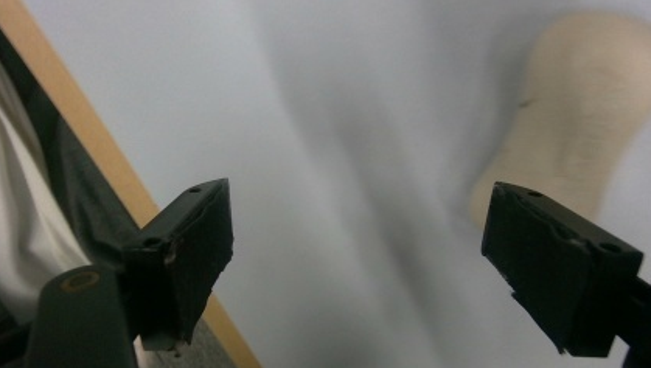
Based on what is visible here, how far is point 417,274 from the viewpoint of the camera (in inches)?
7.17

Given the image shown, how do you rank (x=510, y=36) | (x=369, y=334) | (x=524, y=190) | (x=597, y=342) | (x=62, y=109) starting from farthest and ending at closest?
(x=369, y=334) > (x=62, y=109) > (x=510, y=36) > (x=524, y=190) > (x=597, y=342)

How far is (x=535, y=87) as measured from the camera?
0.149 meters

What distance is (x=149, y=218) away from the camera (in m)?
0.178

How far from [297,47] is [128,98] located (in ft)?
0.280

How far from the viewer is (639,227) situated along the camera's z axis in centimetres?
16.7

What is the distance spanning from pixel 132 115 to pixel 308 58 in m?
0.090

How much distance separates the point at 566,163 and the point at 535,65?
0.049 metres

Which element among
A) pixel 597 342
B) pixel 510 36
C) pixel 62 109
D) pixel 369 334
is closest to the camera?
pixel 597 342

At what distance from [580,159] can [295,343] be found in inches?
7.08

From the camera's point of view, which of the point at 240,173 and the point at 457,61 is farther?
the point at 240,173

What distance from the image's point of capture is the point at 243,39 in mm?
150

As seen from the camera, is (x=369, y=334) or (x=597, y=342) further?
(x=369, y=334)

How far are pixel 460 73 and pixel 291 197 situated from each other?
98 mm

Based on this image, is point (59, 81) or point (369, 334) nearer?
point (59, 81)

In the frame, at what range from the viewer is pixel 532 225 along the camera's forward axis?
80 millimetres

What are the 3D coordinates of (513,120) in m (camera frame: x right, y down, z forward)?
(0.086, -0.029, 0.154)

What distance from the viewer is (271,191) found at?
172 mm

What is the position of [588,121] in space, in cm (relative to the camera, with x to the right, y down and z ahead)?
(11.9, -2.8, 15.2)

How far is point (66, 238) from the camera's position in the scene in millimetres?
232

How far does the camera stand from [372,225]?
17.5 centimetres

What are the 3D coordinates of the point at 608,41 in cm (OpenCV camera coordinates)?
(11.9, -6.0, 14.2)

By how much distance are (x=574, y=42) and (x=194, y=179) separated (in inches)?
7.23
